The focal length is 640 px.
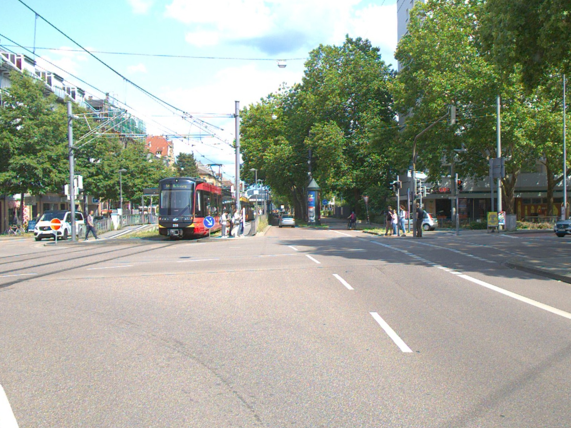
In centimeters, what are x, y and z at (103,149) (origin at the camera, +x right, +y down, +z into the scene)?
(-2100, -718, 7613)

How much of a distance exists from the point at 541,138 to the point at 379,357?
162 feet

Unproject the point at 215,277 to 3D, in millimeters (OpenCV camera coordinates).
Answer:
(-1697, 1474, 15838)

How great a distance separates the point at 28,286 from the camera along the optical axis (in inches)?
567

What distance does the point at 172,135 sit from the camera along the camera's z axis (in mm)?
39242

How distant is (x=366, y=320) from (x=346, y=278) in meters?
5.84

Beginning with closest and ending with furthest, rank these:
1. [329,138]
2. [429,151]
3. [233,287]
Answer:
1. [233,287]
2. [429,151]
3. [329,138]

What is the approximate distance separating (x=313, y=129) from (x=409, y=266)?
58374mm

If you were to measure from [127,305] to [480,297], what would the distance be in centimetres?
650

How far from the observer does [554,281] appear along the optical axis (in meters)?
14.7

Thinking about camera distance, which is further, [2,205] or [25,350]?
[2,205]

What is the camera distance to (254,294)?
41.2ft

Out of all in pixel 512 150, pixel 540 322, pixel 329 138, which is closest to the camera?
pixel 540 322

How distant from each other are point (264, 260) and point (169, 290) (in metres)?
7.55

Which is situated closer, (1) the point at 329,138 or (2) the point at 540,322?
(2) the point at 540,322

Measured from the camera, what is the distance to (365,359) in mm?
7085

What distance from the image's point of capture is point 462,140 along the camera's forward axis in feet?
187

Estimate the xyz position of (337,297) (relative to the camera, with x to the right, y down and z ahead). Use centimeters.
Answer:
(99, 151, 1225)

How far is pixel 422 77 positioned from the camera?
50.2 m

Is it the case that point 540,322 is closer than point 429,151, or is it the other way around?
point 540,322

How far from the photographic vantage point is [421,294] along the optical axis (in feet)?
41.1

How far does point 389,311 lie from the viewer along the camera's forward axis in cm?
1046

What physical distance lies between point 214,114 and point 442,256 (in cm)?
2082
